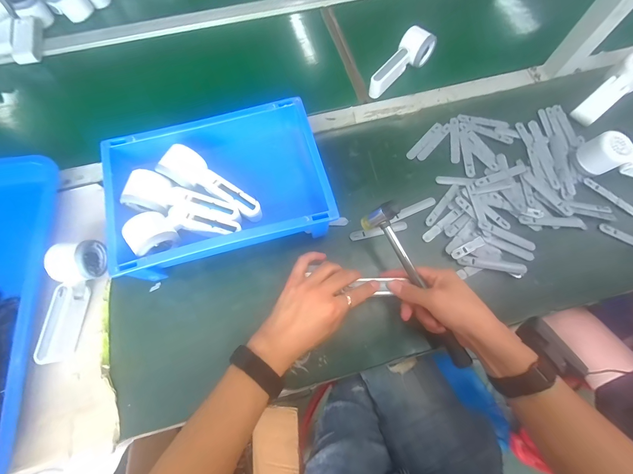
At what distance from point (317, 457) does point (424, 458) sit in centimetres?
18.0

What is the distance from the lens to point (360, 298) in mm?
366

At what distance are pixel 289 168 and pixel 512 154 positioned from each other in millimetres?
401

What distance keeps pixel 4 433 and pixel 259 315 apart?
33.6 centimetres

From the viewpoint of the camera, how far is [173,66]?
0.677 meters

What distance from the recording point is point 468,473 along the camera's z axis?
17.18 inches

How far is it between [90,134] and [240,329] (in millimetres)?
581

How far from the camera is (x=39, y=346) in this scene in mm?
377

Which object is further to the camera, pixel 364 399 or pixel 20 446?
pixel 364 399

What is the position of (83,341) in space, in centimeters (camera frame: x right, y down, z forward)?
(-33.5, 15.0, 41.0)

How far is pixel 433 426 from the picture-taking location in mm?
461

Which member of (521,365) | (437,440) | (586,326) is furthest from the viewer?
(586,326)

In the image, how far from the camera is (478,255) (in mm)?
445

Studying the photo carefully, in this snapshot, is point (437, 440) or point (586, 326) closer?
point (437, 440)

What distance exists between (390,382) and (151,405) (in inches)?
14.71

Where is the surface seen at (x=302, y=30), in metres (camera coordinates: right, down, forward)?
(-0.032, -0.483, 0.666)

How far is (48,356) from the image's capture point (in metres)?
0.381

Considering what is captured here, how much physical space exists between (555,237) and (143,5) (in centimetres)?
101.6

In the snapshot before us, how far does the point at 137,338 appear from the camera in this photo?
42.1 cm

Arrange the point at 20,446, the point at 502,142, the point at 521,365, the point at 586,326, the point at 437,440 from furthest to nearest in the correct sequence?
1. the point at 586,326
2. the point at 502,142
3. the point at 437,440
4. the point at 20,446
5. the point at 521,365

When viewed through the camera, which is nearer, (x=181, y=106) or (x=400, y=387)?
(x=400, y=387)

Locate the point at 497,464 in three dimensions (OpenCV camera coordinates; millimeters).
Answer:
(293, 370, 461)

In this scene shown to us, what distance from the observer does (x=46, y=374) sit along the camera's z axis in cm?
38.7
